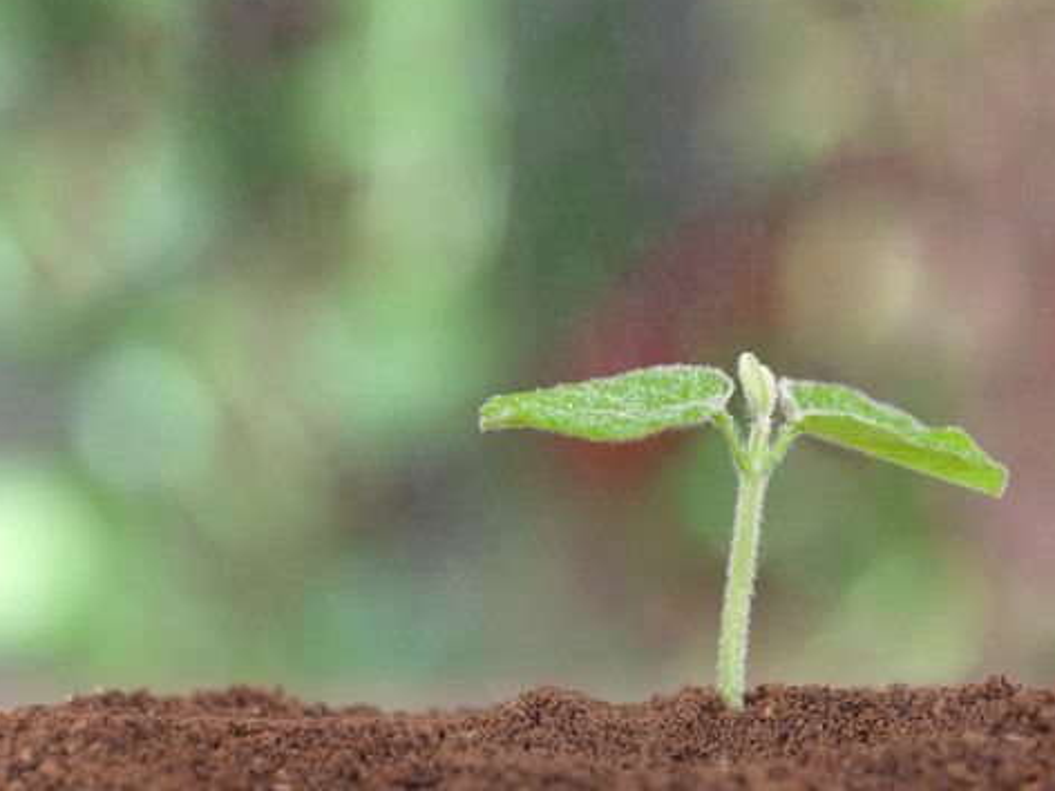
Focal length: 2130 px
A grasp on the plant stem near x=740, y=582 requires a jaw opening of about 0.4cm.
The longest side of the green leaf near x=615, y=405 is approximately 3.2cm.
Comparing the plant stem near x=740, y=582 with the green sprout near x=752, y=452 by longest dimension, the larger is the green sprout.
